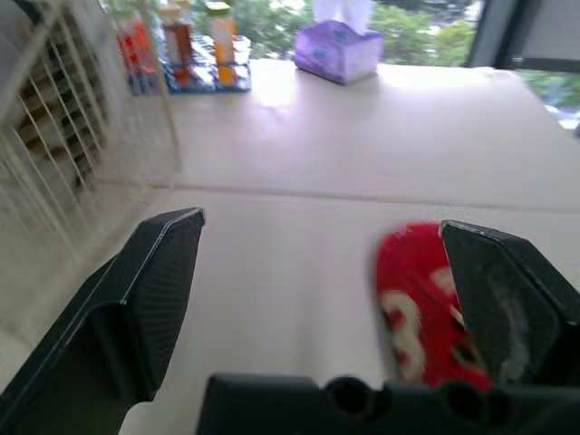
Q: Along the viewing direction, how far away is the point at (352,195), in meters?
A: 0.343m
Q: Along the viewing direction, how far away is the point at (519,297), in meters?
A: 0.066m
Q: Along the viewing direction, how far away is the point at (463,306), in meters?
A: 0.085m
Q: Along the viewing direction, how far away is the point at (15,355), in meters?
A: 0.230m
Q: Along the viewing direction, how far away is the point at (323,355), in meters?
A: 0.222m
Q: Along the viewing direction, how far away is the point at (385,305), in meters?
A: 0.245m
